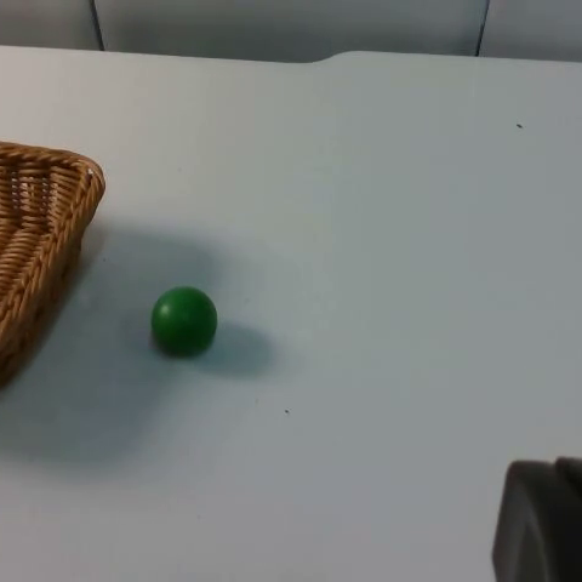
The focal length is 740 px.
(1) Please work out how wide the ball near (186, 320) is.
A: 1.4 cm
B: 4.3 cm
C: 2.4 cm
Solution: B
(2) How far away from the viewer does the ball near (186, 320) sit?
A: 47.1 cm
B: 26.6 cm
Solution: A
